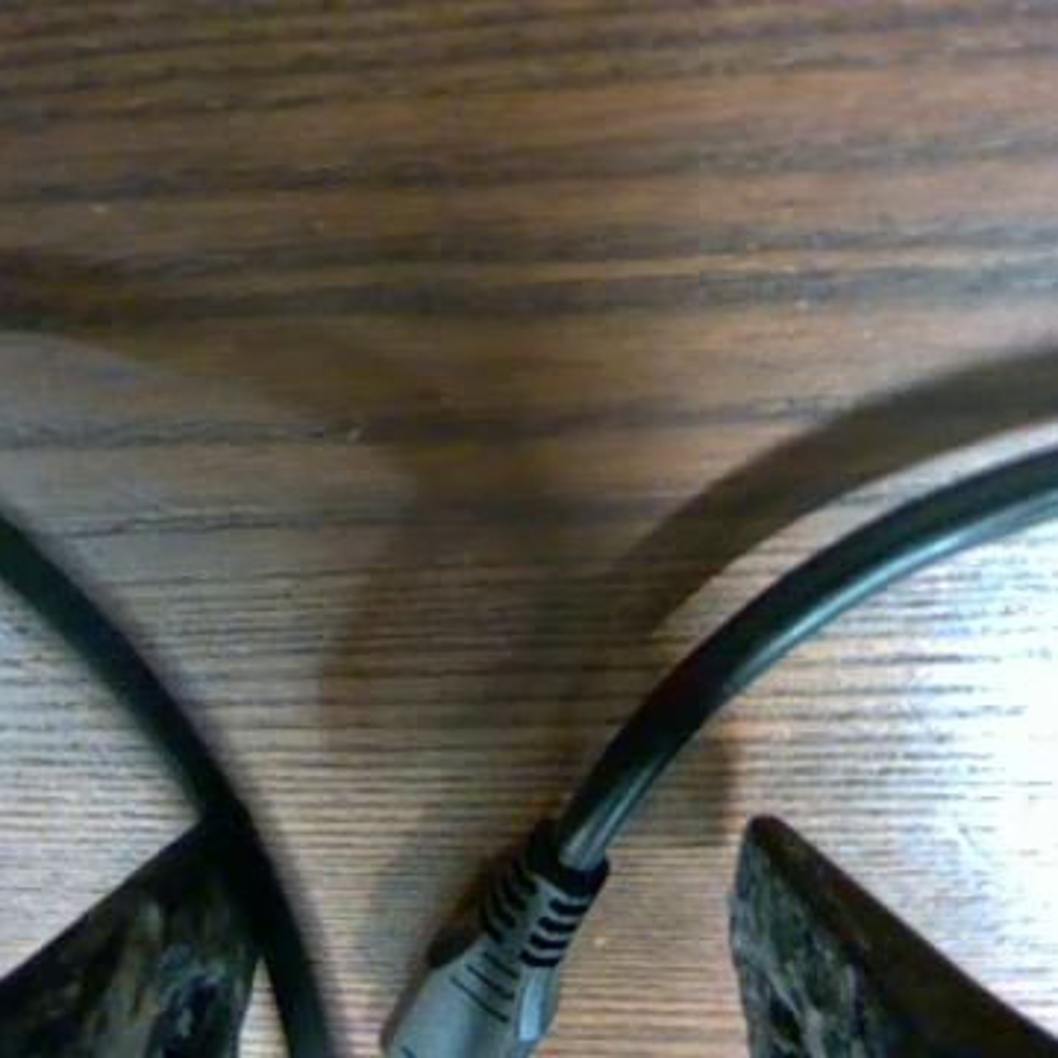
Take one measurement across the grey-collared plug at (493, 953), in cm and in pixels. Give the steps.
True span ≈ 1.4 cm
Opposite edges: (447, 928), (556, 987)
Span in the image = sqrt((556 - 447)^2 + (987 - 928)^2) = 124 px
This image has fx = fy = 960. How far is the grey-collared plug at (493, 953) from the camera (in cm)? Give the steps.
Distance = focal length * true span / span in the image = 960 * 1.4 / 124 = 10.8 cm
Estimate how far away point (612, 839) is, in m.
0.103
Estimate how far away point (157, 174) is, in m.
0.081
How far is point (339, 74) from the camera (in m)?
0.076
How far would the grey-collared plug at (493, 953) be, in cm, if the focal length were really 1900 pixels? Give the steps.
Distance = focal length * true span / span in the image = 1900 * 1.4 / 124 = 21.5 cm
